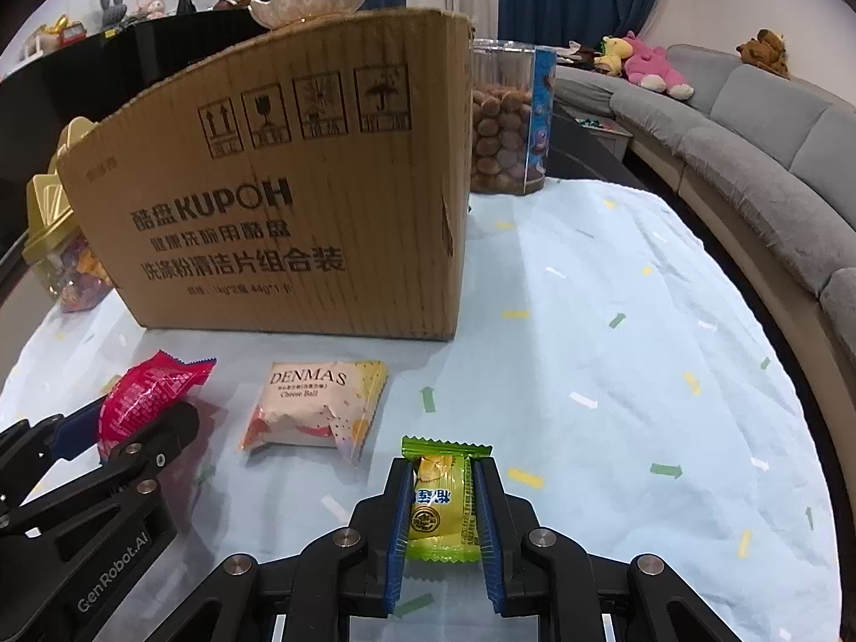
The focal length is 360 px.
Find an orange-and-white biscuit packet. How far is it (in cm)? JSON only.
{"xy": [307, 405], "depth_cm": 13.2}
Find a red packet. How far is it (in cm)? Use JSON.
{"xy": [150, 386], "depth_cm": 11.7}
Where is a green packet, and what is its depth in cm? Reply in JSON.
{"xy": [442, 532], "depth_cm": 10.4}
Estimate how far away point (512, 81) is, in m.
0.22
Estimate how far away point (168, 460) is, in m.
0.11
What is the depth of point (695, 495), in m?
0.13
